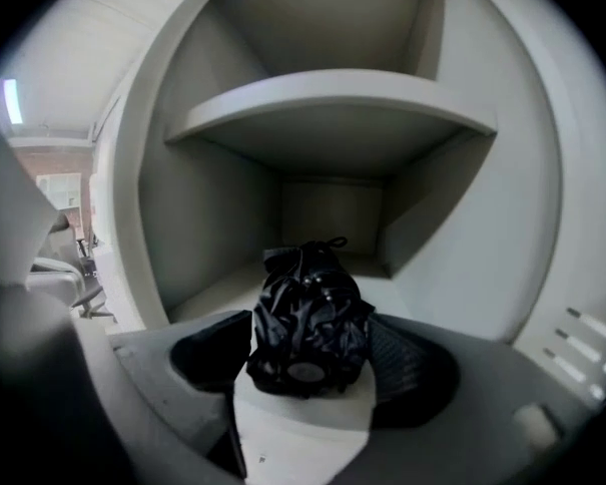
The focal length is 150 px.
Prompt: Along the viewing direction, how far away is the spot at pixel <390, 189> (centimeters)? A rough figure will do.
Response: Estimated at 31 centimeters.

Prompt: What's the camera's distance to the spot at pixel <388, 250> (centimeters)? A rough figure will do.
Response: The spot at pixel <388, 250> sits about 30 centimeters away.

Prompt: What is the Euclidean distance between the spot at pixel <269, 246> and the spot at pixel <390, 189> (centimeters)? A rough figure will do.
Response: ~33 centimeters

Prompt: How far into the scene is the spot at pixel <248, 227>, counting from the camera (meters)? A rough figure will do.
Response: The camera is 0.28 meters from the spot at pixel <248, 227>.

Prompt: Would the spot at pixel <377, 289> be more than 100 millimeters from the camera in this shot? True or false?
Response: True

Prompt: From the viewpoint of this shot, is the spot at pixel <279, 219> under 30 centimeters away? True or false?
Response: False

